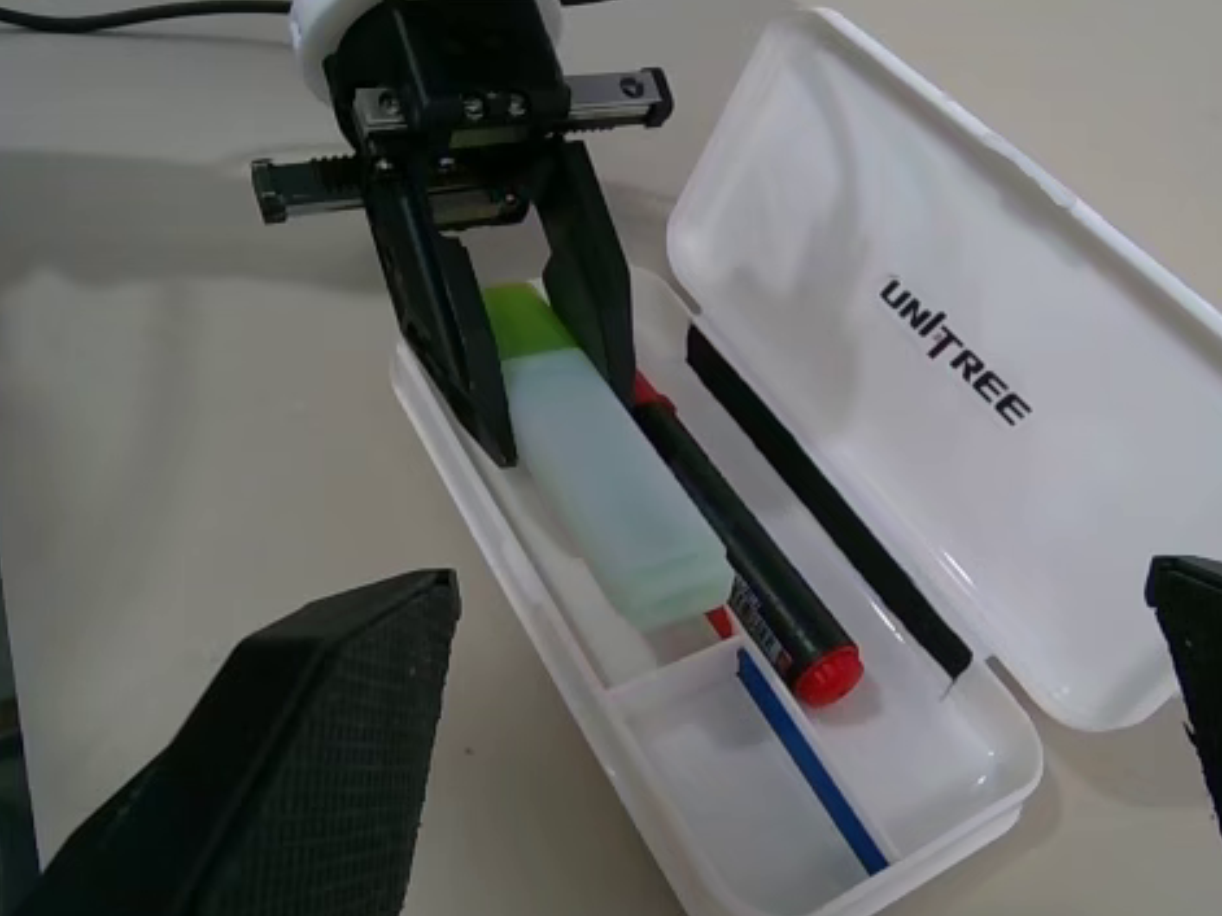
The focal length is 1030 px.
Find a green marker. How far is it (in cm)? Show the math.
Location: (649, 548)
Edges: (541, 494), (636, 426)
Size in pixels = sqrt((636 - 541)**2 + (494 - 426)**2) = 117 px
Real size ~ 2.7 cm
Distance from the camera = focal length * real size / size in pixels = 1030 * 2.7 / 117 = 23.8 cm
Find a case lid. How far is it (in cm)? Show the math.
Location: (1036, 413)
Edges: (864, 518), (1106, 223)
Size in pixels = sqrt((1106 - 864)**2 + (518 - 223)**2) = 382 px
Real size ~ 9.6 cm
Distance from the camera = focal length * real size / size in pixels = 1030 * 9.6 / 382 = 25.9 cm
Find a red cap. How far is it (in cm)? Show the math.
Location: (834, 673)
Edges: (802, 699), (858, 657)
Size in pixels = sqrt((858 - 802)**2 + (699 - 657)**2) = 70 px
Real size ~ 1.6 cm
Distance from the camera = focal length * real size / size in pixels = 1030 * 1.6 / 70 = 23.5 cm
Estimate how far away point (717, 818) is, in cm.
21.9
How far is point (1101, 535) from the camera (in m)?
0.231
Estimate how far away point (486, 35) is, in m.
0.226
